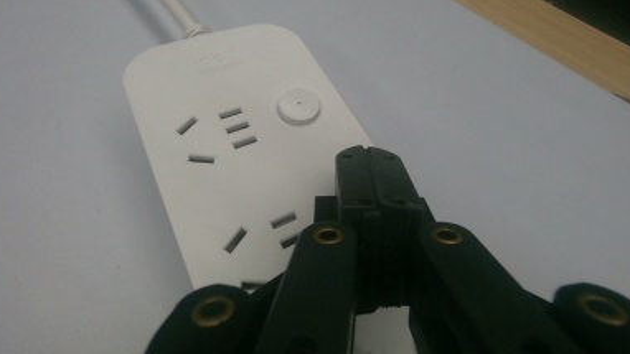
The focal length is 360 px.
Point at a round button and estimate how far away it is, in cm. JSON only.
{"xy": [299, 102], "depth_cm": 12.3}
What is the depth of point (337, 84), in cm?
17.5
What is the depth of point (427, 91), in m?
0.181
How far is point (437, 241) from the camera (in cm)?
6.6
